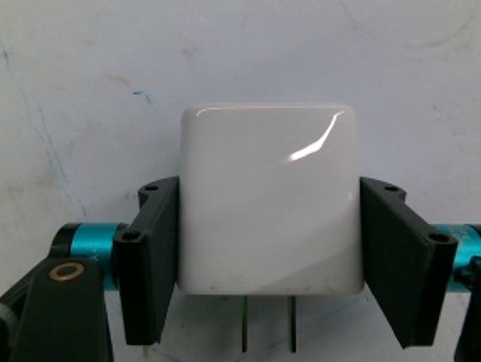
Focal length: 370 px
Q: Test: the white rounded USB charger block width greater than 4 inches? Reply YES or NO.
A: NO
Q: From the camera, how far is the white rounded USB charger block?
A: 3 inches
